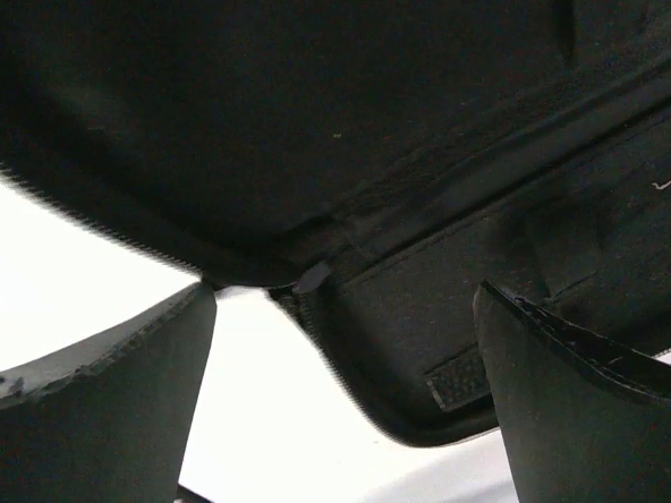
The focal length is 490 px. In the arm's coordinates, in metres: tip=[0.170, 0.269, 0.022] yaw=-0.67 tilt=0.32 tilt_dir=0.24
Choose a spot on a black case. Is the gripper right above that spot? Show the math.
Black case: pixel (366, 134)
Where the gripper would land: (342, 286)
Error right in the image ~ 0.004 m
Error up in the image ~ 0.055 m
Image right, in the arm's axes = (cos(yaw), sin(yaw)) = (cos(-0.67), sin(-0.67)) = (0.784, -0.621)
Image up, in the arm's axes = (-sin(yaw), cos(yaw)) = (0.621, 0.784)
Move = error right * image right + error up * image up = 0.004 * (0.784, -0.621) + 0.055 * (0.621, 0.784) = (0.037, 0.041) m
Goal = tip + move = (0.170, 0.269) + (0.037, 0.041) = (0.207, 0.310) m
Distance to move = sqrt(0.037**2 + 0.041**2) = 0.055 m
Lined up (within 0.02 m)? 0.055 >= 0.02, so no
